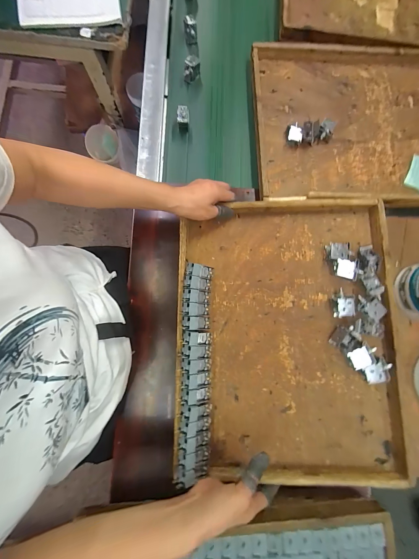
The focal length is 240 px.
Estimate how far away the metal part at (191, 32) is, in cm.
57.5
